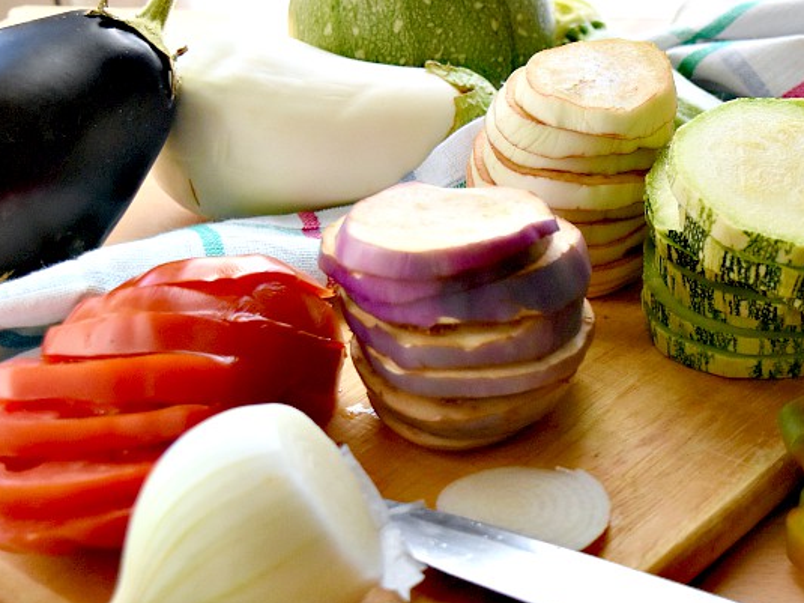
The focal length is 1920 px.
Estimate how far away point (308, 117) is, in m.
0.74
